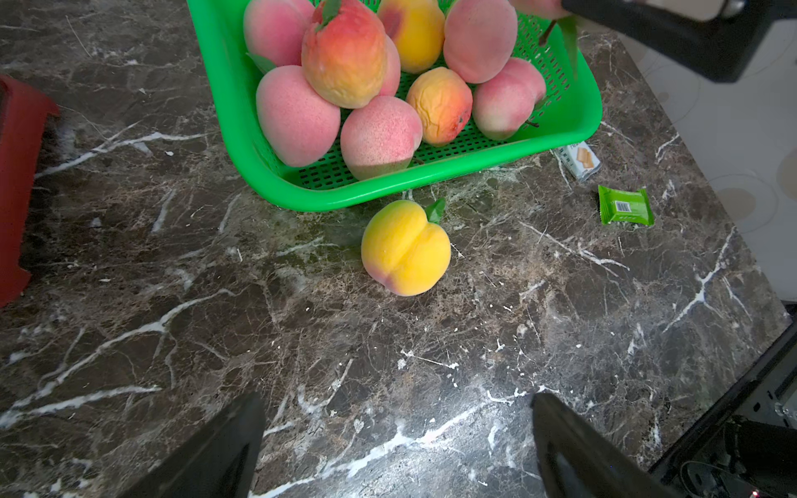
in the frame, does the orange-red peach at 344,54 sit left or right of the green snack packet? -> left
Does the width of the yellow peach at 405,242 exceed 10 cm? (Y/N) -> N
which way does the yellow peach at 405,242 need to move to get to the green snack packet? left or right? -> right
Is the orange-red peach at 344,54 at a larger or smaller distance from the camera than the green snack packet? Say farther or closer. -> closer
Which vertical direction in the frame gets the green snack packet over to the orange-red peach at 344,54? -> up
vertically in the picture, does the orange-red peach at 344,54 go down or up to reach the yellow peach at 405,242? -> down
